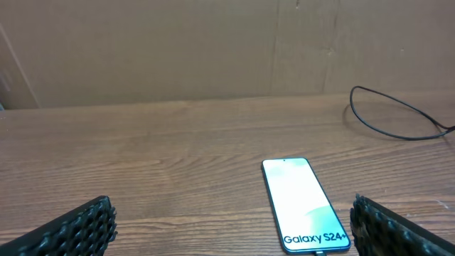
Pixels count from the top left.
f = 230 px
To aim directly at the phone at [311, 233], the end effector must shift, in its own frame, down.
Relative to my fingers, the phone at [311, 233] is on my right.
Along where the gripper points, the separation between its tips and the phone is 0.11 m.
